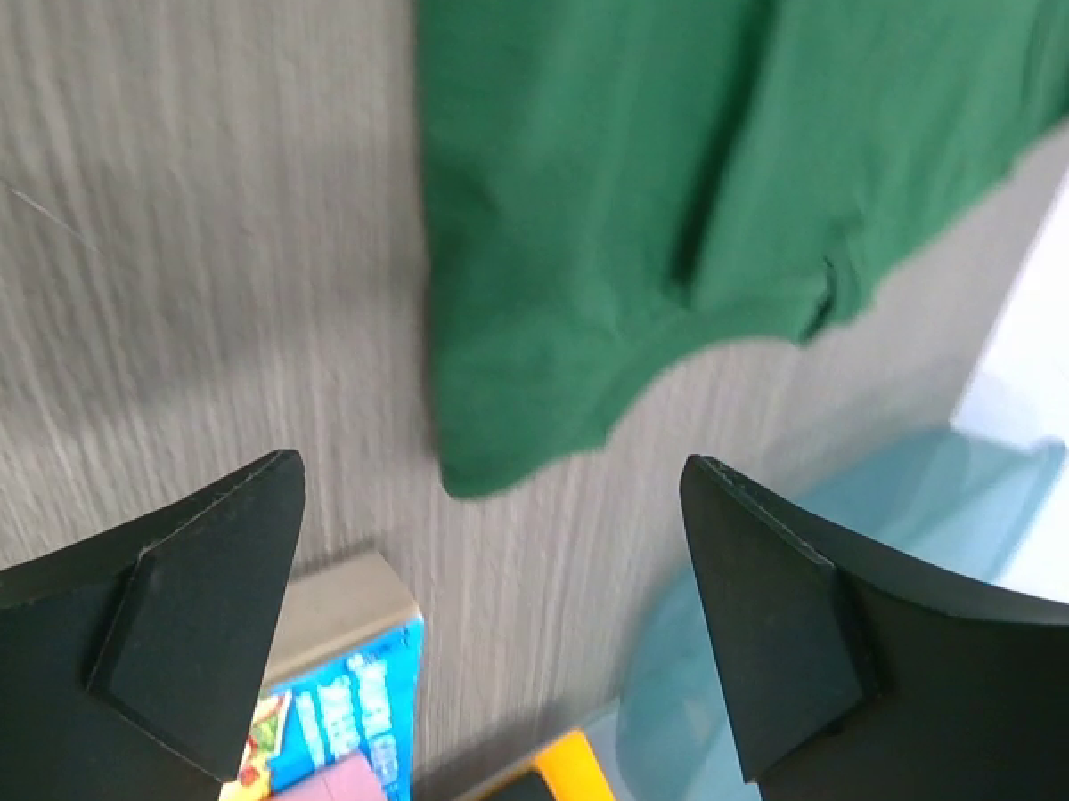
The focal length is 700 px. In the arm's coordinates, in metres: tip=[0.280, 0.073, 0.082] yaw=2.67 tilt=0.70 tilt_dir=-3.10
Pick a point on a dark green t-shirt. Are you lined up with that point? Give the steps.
Dark green t-shirt: pixel (686, 153)
Spot straight below the gripper: (348, 346)
Error right in the picture ≈ 0.116 m
Error up in the picture ≈ 0.041 m
Picture right, in the arm's axes = (cos(yaw), sin(yaw)) = (cos(2.67), sin(2.67)) = (-0.891, 0.454)
Picture up, in the arm's axes = (-sin(yaw), cos(yaw)) = (-0.454, -0.891)
Move = error right · picture right + error up · picture up = 0.116 · (-0.891, 0.454) + 0.041 · (-0.454, -0.891) = (-0.122, 0.016) m
Goal = tip + move = (0.280, 0.073) + (-0.122, 0.016) = (0.158, 0.089) m
Distance to move = √((-0.122)² + 0.016²) = 0.123 m
Lined up (within 0.02 m)? 0.123 ≥ 0.02, so no
